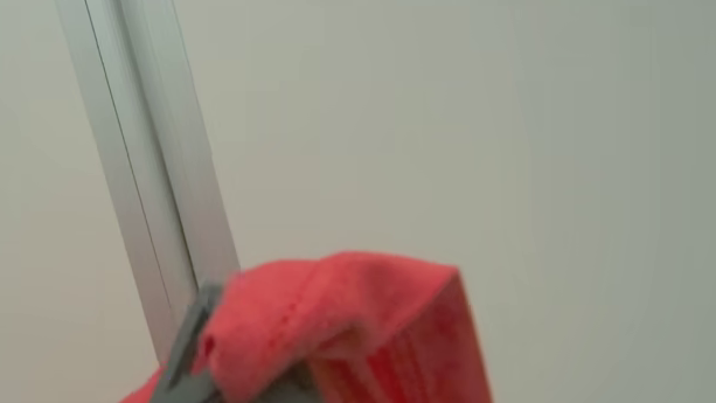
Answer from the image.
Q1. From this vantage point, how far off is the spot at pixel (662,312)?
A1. 33.5 centimeters from the camera.

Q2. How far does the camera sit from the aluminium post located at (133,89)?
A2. Maybe 34.4 centimeters.

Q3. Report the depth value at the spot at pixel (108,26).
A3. Roughly 34.3 centimeters from the viewpoint.

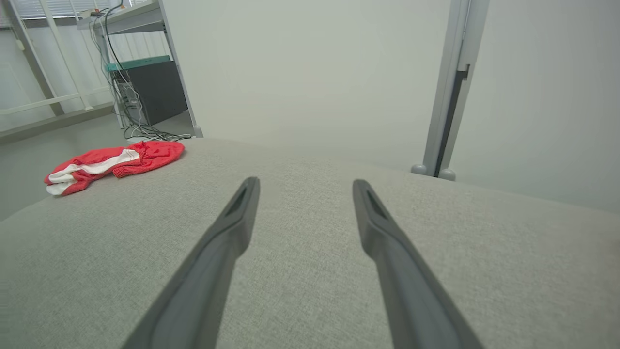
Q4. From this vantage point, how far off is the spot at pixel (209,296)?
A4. 6.0 centimeters from the camera.

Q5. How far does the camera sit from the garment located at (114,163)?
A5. Maybe 44.6 centimeters.

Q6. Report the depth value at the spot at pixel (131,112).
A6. Roughly 189.5 centimeters from the viewpoint.

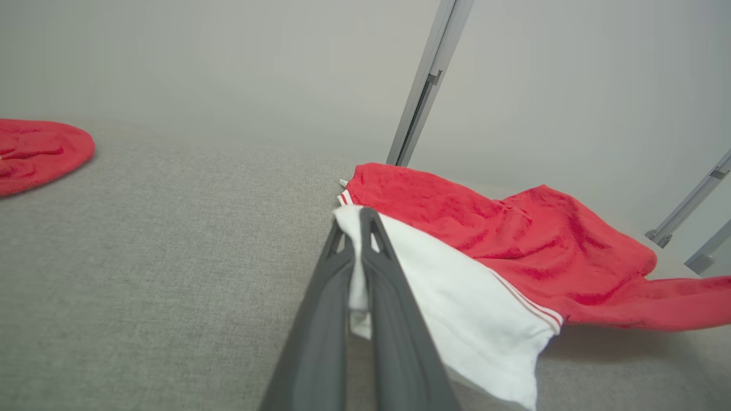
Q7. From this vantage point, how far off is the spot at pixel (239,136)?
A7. 68.0 centimeters from the camera.

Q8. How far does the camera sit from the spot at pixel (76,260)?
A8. Maybe 17.7 centimeters.

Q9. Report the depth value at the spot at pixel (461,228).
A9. Roughly 30.7 centimeters from the viewpoint.

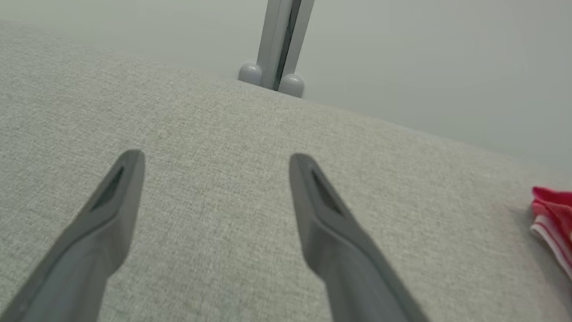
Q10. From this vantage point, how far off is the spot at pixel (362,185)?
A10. 23.4 centimeters from the camera.

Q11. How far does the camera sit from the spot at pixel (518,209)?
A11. Maybe 25.6 centimeters.

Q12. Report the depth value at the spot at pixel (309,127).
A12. Roughly 27.4 centimeters from the viewpoint.

